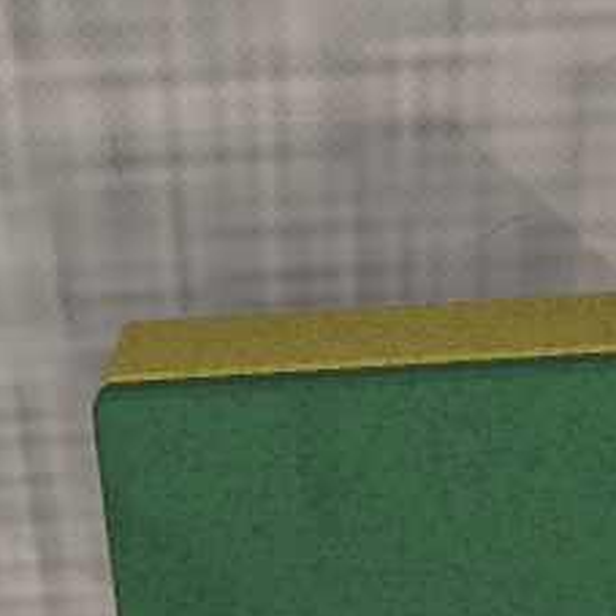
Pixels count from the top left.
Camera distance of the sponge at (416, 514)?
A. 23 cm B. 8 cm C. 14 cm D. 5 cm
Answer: C
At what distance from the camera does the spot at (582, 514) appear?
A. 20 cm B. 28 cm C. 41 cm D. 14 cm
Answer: D
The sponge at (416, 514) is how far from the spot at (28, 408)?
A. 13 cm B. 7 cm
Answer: B
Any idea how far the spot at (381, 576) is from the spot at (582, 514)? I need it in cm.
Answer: 3 cm
